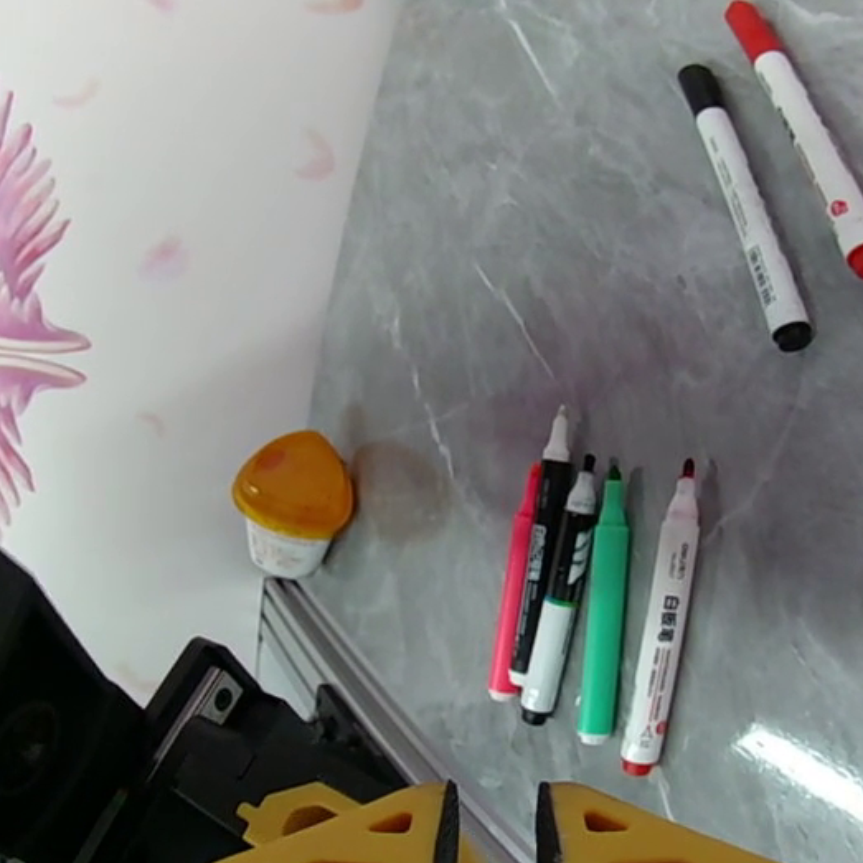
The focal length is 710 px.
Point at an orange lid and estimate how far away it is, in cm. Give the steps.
Pixel: (294, 487)
Edges: (259, 450), (339, 530)
Apparent size = √((339 − 259)² + (530 − 450)²) = 113 px
Real size ≈ 9.0 cm
Depth = focal length × real size / apparent size = 710 × 9.0 / 113 = 56.5 cm
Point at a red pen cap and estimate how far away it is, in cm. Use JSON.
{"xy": [756, 38], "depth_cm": 23.4}
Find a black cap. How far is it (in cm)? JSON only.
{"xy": [702, 88], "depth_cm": 26.1}
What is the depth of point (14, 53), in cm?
46.4
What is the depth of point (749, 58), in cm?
24.0
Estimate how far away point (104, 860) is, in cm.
10.9
